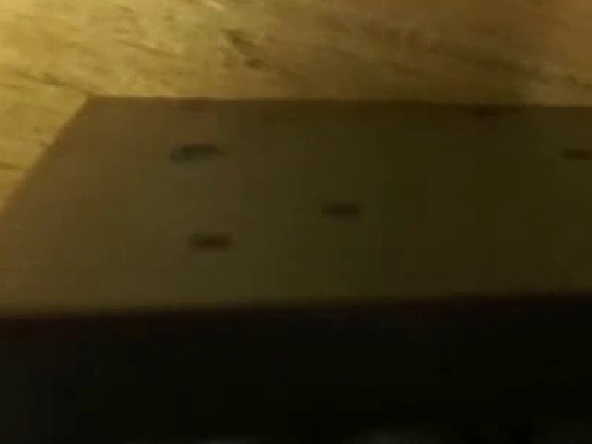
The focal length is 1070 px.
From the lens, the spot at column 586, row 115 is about 19 centimeters away.
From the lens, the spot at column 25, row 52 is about 20 centimeters away.
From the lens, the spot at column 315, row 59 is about 20 centimeters away.
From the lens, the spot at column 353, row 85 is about 21 centimeters away.
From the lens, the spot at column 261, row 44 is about 20 centimeters away.
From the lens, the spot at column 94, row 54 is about 20 centimeters away.
